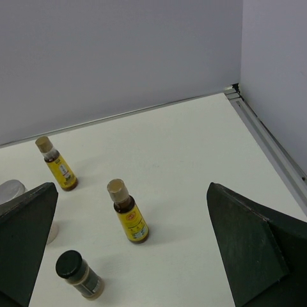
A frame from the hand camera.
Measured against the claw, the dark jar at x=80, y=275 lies left.
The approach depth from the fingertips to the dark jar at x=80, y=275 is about 0.02 m.
